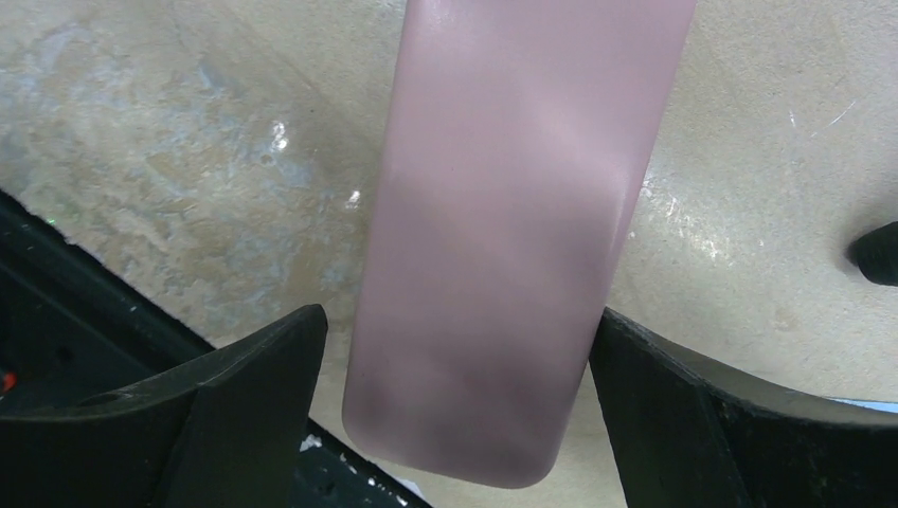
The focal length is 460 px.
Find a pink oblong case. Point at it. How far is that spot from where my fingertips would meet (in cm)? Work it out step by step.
Where the fingertips would meet: at (451, 341), depth ≈ 14.8 cm
Pink oblong case: at (508, 233), depth ≈ 12.1 cm
Ahead = object depth - fingertip depth = 12.1 - 14.8 = -2.7 cm
Right of the fingertips ≈ 1.5 cm
Down from the fingertips ≈ -3.3 cm
Distance = sqrt(ahead^2 + right^2 + down^2) = sqrt((-2.7)^2 + 1.5^2 + (-3.3)^2) = 4.5 cm
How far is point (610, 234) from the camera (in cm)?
12.0
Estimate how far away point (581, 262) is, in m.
0.122
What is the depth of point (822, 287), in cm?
15.3
